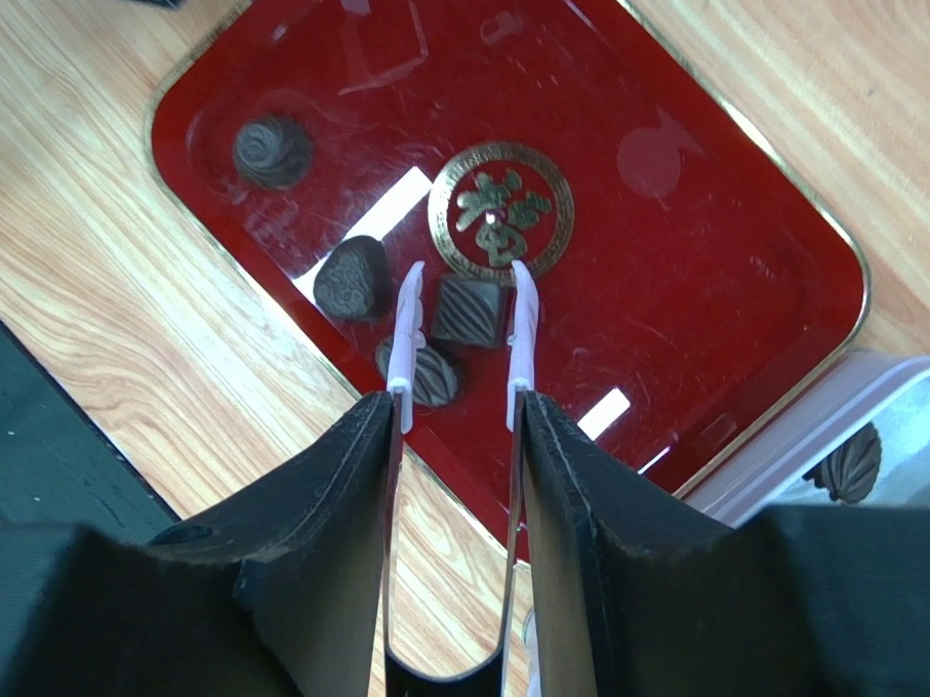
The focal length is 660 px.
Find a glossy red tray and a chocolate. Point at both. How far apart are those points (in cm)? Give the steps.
Glossy red tray: pixel (451, 74), depth: about 25.3 cm
Chocolate: pixel (274, 149), depth: about 24.1 cm
Difference across the image: about 7.2 cm
Depth difference = 25.3 - 24.1 = 1.2 cm
Distance = sqrt(difference across the image^2 + depth difference^2) = sqrt(7.2^2 + 1.2^2) = 7.3 cm
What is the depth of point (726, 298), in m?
0.250
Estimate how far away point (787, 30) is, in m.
0.247
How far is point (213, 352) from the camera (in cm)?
26.6
